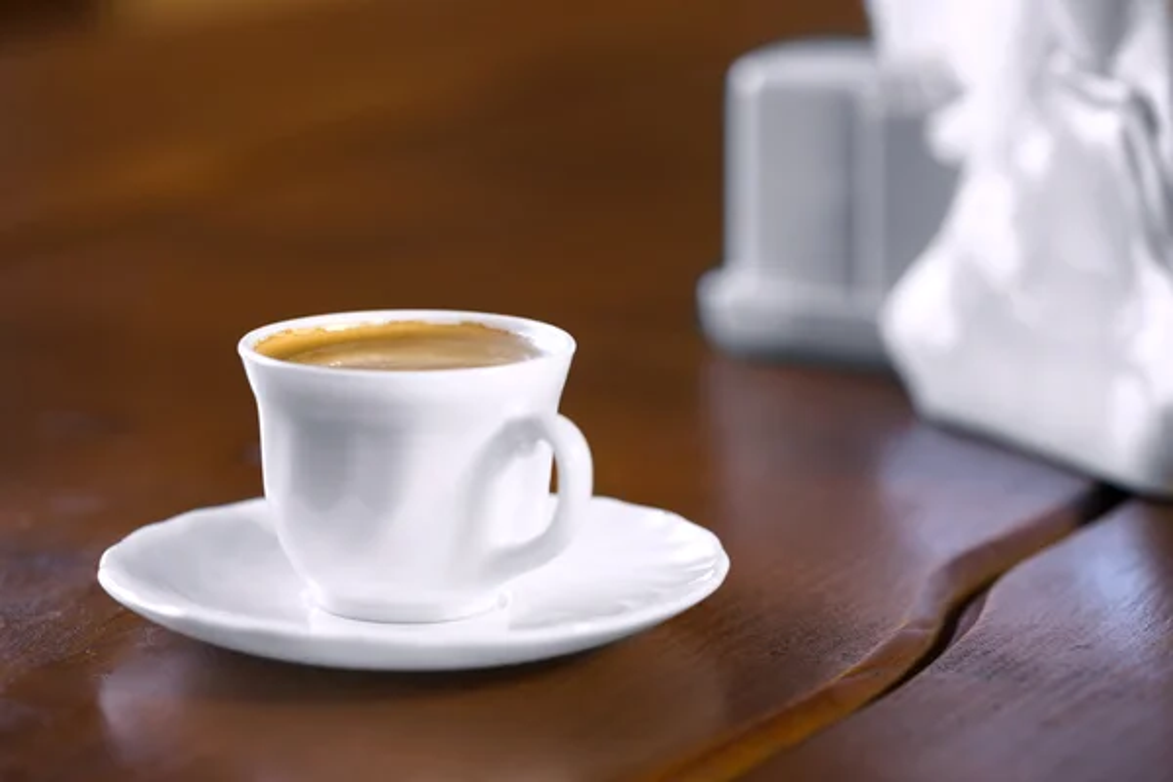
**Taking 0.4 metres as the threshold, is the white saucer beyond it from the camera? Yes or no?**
yes

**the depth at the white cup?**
0.699 metres

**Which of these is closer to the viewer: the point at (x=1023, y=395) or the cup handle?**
the cup handle

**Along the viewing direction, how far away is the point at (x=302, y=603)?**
0.723 metres

